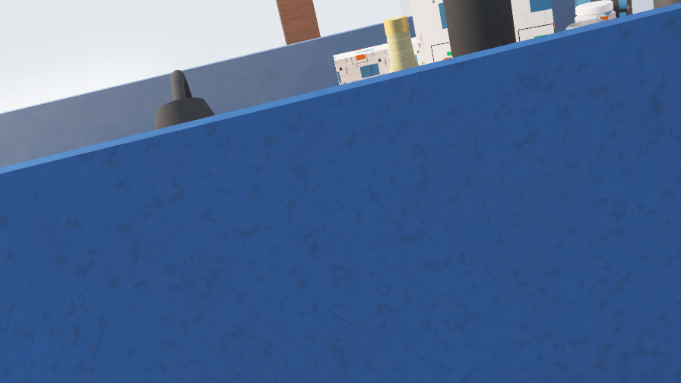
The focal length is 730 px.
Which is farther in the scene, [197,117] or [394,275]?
[197,117]

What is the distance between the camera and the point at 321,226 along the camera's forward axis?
468 mm

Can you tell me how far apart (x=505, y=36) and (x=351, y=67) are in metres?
0.31

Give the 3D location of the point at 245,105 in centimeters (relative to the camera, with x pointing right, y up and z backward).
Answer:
(-19.3, 17.6, -147.9)

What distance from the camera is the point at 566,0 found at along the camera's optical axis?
1519mm

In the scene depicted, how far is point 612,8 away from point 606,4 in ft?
0.08

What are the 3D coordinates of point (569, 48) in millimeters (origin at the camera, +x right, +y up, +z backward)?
(145, 91, -459)

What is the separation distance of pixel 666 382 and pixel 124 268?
404 mm

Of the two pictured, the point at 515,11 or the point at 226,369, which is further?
the point at 515,11

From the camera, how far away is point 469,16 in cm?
94.1

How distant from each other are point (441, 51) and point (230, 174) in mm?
742

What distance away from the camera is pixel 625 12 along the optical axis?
52.30 inches

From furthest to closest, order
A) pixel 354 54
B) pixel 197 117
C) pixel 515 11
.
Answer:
pixel 354 54
pixel 515 11
pixel 197 117

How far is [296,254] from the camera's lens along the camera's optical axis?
471mm

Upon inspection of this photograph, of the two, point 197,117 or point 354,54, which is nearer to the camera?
point 197,117

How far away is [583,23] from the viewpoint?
1.21 meters

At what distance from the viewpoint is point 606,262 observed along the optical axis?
0.51 metres

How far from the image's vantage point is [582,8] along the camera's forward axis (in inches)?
50.80

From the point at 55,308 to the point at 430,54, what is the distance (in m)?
0.80

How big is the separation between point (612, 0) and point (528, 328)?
1.00 m

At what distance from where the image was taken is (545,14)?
107.5 centimetres

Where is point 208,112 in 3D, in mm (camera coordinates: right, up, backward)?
(-105, 64, -581)

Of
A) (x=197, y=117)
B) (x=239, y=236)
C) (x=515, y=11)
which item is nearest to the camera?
(x=239, y=236)
